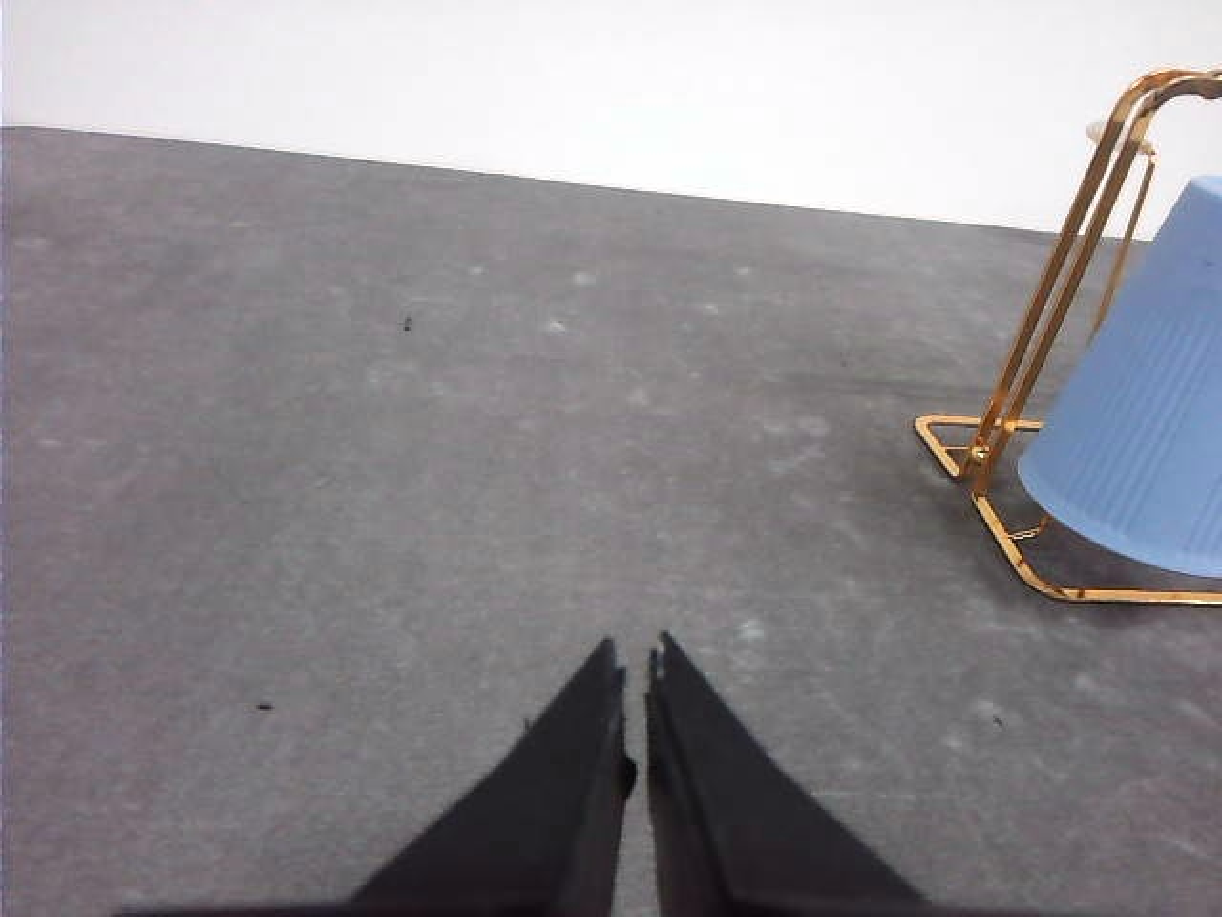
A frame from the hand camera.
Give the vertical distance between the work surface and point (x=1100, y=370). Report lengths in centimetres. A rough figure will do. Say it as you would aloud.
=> nine centimetres
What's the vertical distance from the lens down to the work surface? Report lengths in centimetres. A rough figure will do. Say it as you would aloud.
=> twenty-one centimetres
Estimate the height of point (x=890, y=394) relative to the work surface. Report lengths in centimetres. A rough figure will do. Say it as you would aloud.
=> zero centimetres
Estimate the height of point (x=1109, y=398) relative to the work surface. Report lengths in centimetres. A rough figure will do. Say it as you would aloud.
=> nine centimetres
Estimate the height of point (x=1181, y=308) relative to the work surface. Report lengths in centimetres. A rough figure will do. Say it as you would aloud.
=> twelve centimetres
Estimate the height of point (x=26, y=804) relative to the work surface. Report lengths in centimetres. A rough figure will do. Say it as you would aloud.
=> zero centimetres
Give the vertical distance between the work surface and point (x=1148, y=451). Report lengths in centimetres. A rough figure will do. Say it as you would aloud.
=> eight centimetres
